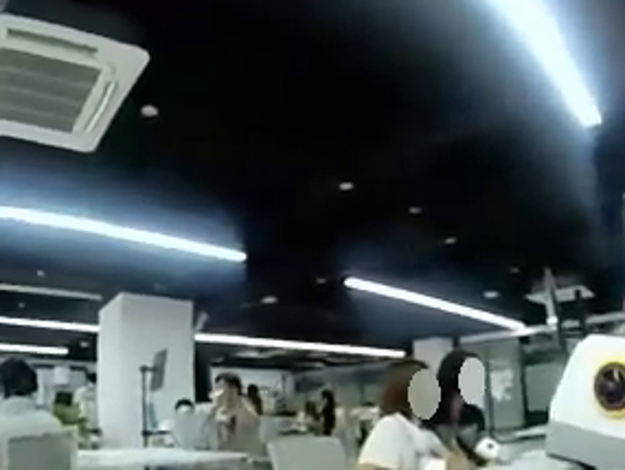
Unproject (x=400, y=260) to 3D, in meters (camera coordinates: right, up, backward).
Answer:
(0.898, -0.253, -4.738)

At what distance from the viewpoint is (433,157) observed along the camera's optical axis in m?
3.099

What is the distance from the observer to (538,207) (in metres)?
3.672

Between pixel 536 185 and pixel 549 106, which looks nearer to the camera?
pixel 549 106

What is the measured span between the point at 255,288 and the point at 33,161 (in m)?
3.145

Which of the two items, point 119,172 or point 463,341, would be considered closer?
point 119,172

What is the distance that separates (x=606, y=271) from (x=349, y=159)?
3.714 metres

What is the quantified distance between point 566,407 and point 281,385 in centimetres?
537.7

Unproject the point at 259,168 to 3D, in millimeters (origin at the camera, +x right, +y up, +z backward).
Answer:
(-370, 473, -3224)

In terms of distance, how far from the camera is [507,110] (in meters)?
2.587

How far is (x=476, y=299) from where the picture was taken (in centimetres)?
521.4

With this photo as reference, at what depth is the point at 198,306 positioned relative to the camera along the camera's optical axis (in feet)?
18.523

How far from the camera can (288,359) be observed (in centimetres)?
539.4

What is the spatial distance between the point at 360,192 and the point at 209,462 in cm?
223.7

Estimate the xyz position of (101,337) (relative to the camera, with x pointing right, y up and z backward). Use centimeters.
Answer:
(-262.8, -110.3, -524.6)

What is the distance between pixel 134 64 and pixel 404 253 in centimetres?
333.7

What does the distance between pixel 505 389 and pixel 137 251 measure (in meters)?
4.214

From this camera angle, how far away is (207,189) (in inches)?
135.02

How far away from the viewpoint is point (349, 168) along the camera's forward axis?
3248mm

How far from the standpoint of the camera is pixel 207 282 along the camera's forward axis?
525.6 centimetres

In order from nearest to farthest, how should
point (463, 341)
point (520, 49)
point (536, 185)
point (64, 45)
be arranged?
point (64, 45) → point (520, 49) → point (536, 185) → point (463, 341)

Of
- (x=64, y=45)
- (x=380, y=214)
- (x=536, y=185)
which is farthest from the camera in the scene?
(x=380, y=214)
